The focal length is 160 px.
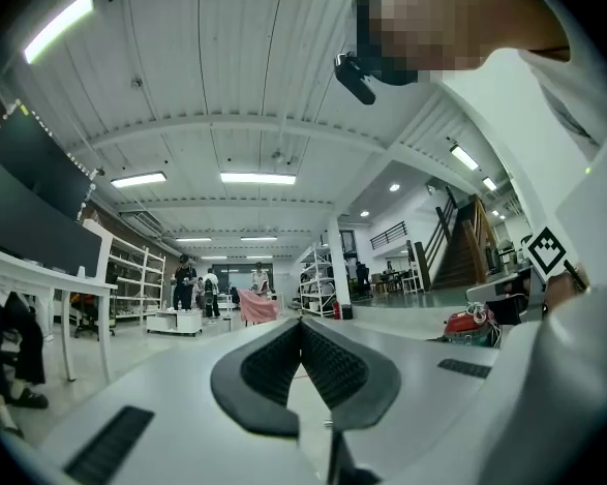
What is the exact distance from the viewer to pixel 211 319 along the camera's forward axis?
3957mm

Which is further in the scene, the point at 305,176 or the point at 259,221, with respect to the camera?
the point at 259,221

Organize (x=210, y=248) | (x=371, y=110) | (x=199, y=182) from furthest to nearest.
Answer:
(x=210, y=248), (x=199, y=182), (x=371, y=110)

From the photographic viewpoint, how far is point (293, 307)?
567.4 centimetres

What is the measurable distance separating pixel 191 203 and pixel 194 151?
1.508 meters

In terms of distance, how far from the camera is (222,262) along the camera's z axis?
5435 mm

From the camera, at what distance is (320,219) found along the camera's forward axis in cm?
498.5

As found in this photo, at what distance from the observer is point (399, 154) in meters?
2.239

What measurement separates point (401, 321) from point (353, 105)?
10.580 ft

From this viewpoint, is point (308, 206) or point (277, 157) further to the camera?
point (308, 206)

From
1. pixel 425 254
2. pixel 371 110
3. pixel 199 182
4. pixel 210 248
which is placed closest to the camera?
pixel 371 110

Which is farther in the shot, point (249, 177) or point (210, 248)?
point (210, 248)

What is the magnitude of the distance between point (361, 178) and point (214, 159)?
276.1 centimetres

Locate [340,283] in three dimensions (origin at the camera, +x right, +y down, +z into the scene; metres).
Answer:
(0.937, 1.039, 3.805)

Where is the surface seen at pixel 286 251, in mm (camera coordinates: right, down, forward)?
(-636, 360, 5971)

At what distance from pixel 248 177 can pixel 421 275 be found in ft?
14.839

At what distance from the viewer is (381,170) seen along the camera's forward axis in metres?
2.598

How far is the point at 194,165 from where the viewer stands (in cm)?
227.6

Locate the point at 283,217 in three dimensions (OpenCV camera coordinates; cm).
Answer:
(-58.8, -74.8, 462.0)

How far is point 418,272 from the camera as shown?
3625 millimetres

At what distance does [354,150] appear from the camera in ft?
8.041

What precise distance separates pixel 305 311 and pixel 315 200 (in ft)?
12.134

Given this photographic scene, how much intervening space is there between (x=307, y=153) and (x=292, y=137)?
433 millimetres
